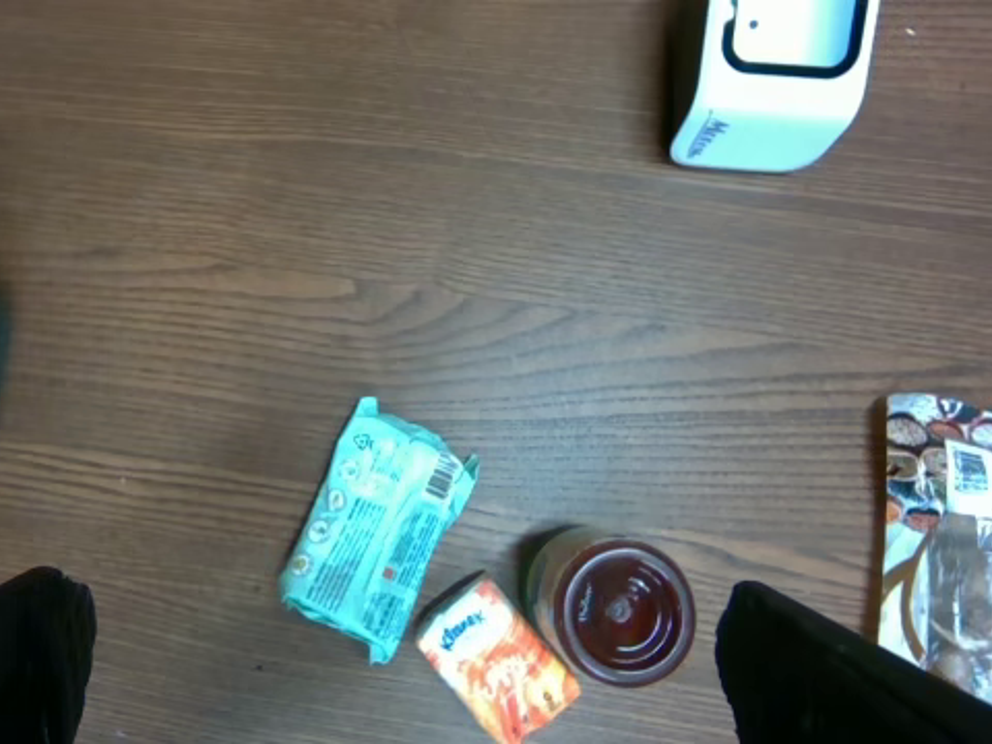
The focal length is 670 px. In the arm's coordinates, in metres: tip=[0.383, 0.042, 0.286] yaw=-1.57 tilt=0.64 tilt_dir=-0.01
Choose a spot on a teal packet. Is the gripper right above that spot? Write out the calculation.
Teal packet: at (393, 492)
Where the gripper would land: (392, 528)
Offset right in the image ≈ 0.001 m
Offset up in the image ≈ 0.019 m
Image right, in the arm's axes = (cos(yaw), sin(yaw)) = (cos(-1.57), sin(-1.57)) = (0.001, -1.000)
Image up, in the arm's axes = (-sin(yaw), cos(yaw)) = (1.000, 0.001)
Move = offset right × image right + offset up × image up = 0.001 × (0.001, -1.000) + 0.019 × (1.000, 0.001) = (0.019, -0.001) m
New position = tip + move = (0.383, 0.042) + (0.019, -0.001) = (0.402, 0.041) m
Length of the move = √(0.019² + (-0.001)²) = 0.019 m
Lined up (within 0.02 m)? 0.019 < 0.02, so yes
